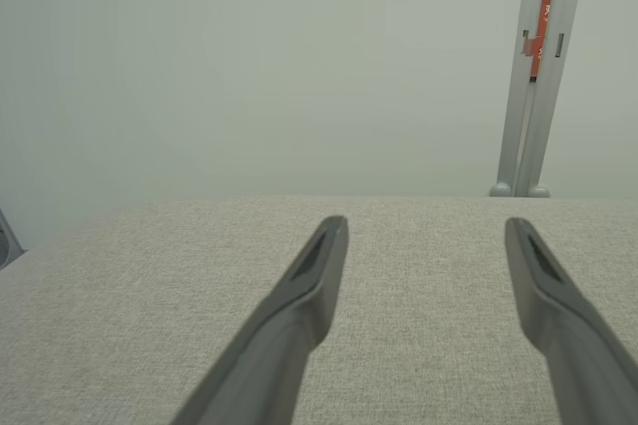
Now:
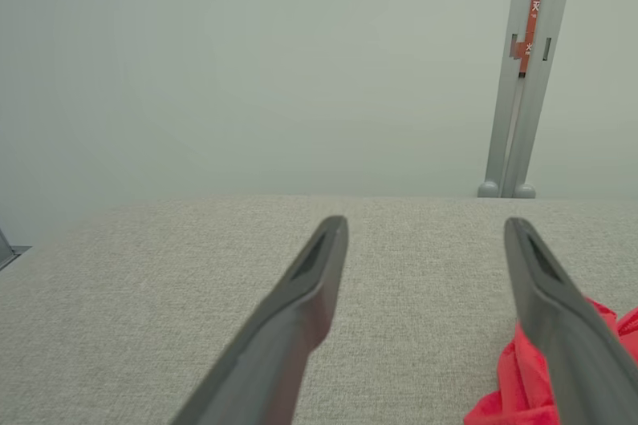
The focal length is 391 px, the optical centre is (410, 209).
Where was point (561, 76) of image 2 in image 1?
[575, 73]
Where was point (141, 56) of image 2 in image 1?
[149, 59]
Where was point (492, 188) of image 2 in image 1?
[504, 189]
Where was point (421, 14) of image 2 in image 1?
[429, 11]
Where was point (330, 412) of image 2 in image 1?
[324, 421]
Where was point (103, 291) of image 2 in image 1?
[96, 290]
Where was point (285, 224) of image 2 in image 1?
[286, 222]
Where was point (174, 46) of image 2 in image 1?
[182, 48]
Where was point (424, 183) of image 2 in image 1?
[434, 185]
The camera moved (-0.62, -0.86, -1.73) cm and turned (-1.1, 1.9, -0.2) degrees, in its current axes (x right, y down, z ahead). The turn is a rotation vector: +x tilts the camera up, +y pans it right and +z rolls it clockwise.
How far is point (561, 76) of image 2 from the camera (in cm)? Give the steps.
Same point in image 1: (575, 73)
Lens distortion: small
Without the rotation = (575, 73) rotated by (1.1, -1.9, 0.2) degrees = (561, 67)
Parallax in y = 67 - 76 = -9 px, too small to triangulate
Depth by eye ~ 63.6 cm
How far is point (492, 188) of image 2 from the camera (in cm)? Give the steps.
Same point in image 1: (504, 189)
Lens distortion: small
Without the rotation = (504, 189) rotated by (1.1, -1.9, 0.2) degrees = (491, 182)
Parallax in y = 182 - 188 = -6 px, too small to triangulate
Depth by eye ~ 74.4 cm
